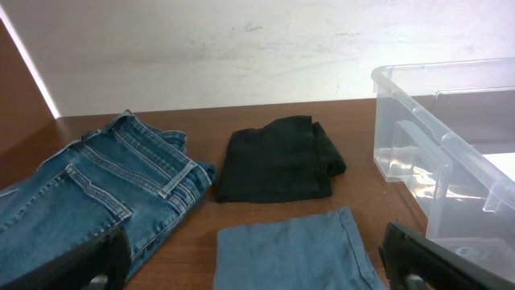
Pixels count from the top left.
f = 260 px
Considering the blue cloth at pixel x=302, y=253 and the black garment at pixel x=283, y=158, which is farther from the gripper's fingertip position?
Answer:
The black garment.
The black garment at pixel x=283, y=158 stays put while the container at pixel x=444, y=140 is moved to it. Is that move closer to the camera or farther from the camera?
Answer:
Farther.
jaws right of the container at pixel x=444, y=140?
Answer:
Nope.
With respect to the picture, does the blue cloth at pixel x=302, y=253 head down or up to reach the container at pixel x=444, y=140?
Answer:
Up.
